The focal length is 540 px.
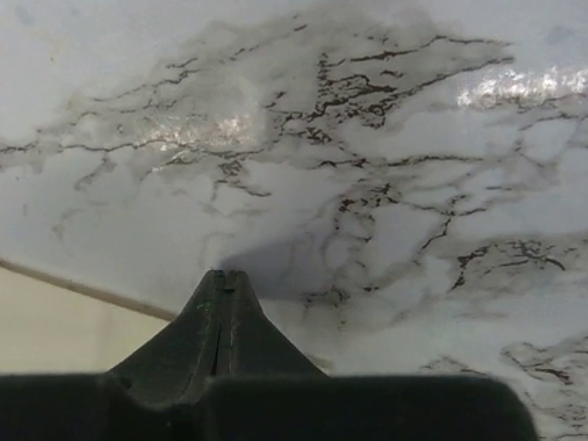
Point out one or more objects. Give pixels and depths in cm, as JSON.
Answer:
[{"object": "bare marble", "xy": [230, 224], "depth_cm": 14.2}]

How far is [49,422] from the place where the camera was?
0.033 m

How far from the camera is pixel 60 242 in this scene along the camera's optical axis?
0.154m

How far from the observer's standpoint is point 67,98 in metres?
0.131

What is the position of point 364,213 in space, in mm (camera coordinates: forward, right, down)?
(134, 17, -2)

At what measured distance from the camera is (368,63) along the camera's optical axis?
116mm

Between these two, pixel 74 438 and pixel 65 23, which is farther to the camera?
pixel 65 23

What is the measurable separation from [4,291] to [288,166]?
0.107 metres

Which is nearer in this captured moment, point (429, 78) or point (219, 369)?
point (219, 369)

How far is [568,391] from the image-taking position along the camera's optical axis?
15.2cm

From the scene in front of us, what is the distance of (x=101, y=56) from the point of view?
0.406 ft

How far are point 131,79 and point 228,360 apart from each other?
7.5cm

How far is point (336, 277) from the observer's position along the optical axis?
14.5 centimetres

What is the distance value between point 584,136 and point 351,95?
50mm

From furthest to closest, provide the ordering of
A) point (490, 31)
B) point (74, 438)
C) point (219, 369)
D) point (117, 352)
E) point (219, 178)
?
point (117, 352), point (219, 178), point (490, 31), point (219, 369), point (74, 438)

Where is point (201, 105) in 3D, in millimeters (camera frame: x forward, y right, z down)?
(126, -22, -28)

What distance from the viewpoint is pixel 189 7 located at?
0.379 ft

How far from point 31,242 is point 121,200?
37 mm
